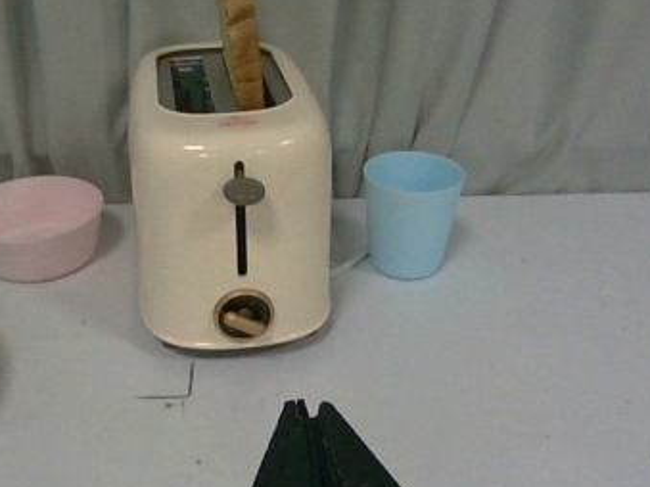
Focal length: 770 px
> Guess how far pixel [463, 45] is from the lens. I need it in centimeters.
63.4 centimeters
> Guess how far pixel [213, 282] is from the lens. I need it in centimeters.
47.2 centimeters
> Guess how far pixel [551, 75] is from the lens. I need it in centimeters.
67.0 centimeters
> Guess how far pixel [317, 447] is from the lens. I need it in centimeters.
9.0 centimeters
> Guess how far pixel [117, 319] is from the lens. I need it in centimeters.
54.4 centimeters
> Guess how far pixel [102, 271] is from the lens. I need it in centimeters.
60.0 centimeters
